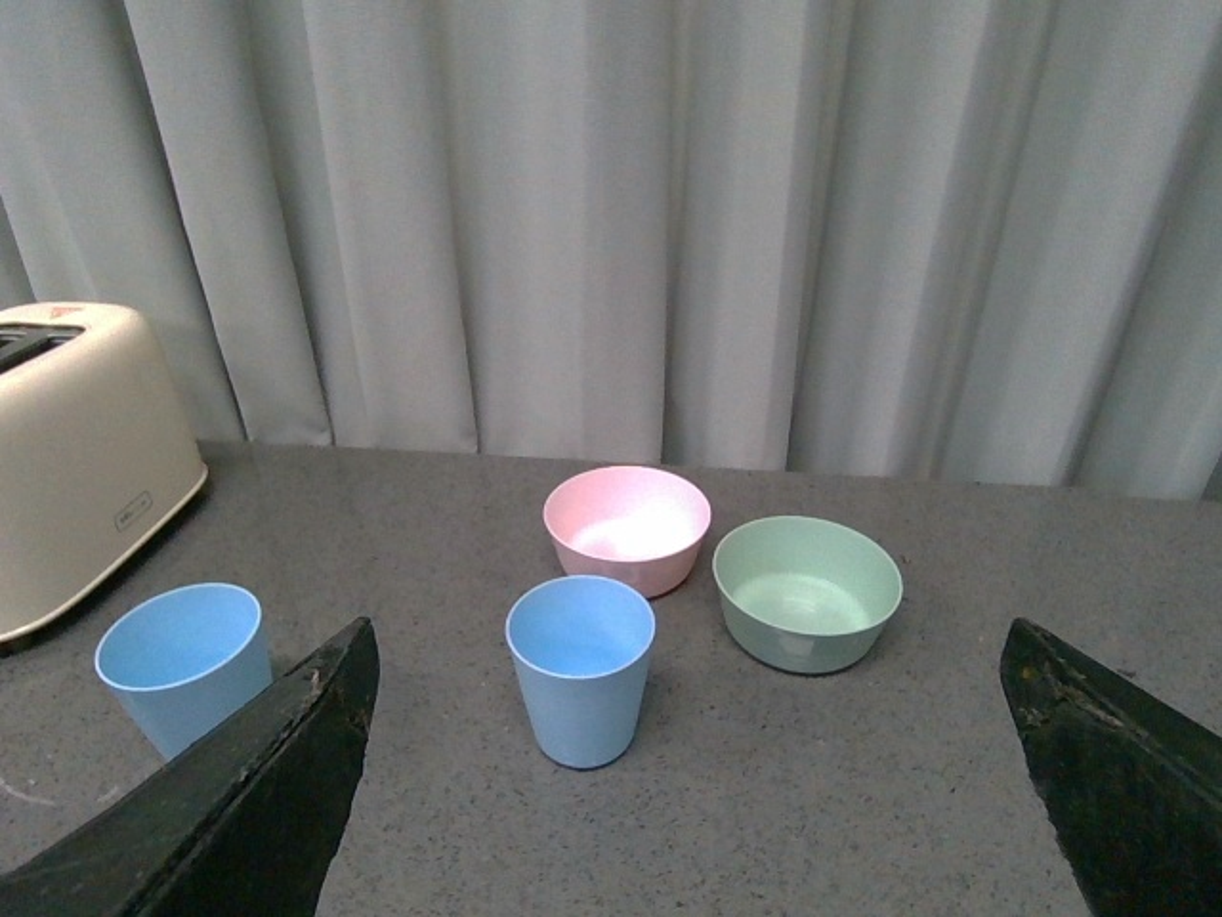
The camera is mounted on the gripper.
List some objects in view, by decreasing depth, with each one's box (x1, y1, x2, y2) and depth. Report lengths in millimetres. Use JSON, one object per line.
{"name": "pink bowl", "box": [542, 466, 710, 598], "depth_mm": 594}
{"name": "gray curtain", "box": [0, 0, 1222, 499], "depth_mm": 583}
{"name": "green bowl", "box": [712, 516, 903, 674], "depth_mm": 532}
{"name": "cream toaster", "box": [0, 302, 206, 646], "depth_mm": 524}
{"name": "blue plastic cup", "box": [506, 575, 655, 770], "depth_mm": 439}
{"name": "blue plastic cup", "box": [95, 583, 271, 760], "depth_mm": 412}

